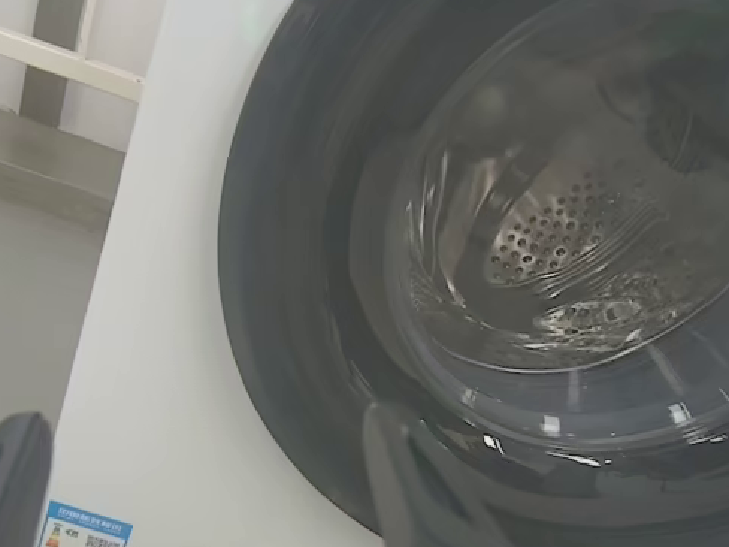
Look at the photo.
Say the depth of pixel (123,3).
1. 425 millimetres
2. 710 millimetres
3. 1185 millimetres
4. 1978 millimetres
3.
How far apart are pixel (123,3) and pixel (383,63) in real space, point to point?
1. 620 millimetres
2. 947 millimetres
2.
What is the distance between the camera and pixel (575,91)?
1. 310 millimetres
2. 459 millimetres
2.
Tell which is farther away: pixel (157,117) or pixel (686,480).
1. pixel (157,117)
2. pixel (686,480)
2.
